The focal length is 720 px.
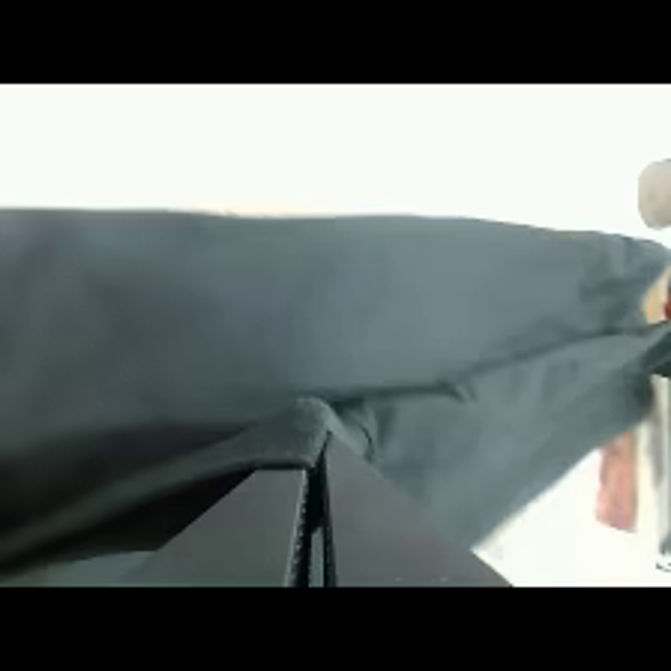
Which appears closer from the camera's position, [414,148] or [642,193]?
[414,148]

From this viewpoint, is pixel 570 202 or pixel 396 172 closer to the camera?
pixel 396 172

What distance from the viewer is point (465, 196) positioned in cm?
48.2

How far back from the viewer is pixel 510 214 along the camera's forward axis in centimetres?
52.8

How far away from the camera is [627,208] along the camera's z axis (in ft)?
2.31

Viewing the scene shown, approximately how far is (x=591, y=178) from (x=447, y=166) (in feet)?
0.77

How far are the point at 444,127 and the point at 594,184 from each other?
0.25 meters

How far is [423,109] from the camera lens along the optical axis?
440 millimetres

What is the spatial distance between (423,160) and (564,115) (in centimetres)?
20.9

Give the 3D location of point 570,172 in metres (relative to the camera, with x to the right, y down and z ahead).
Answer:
(0.215, -0.146, 0.600)

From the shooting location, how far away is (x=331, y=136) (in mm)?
380

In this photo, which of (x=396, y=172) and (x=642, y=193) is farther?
(x=642, y=193)

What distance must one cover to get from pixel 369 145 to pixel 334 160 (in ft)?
0.11

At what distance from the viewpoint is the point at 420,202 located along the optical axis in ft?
1.46

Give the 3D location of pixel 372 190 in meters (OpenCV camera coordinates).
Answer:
(0.034, -0.089, 0.408)

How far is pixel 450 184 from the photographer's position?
0.47 m

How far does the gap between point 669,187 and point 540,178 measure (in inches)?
12.01

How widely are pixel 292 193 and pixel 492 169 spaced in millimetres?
205

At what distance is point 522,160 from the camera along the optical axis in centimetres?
53.7

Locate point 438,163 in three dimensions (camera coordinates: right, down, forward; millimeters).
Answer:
(80, -116, 455)

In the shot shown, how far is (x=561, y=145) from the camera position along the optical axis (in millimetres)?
584
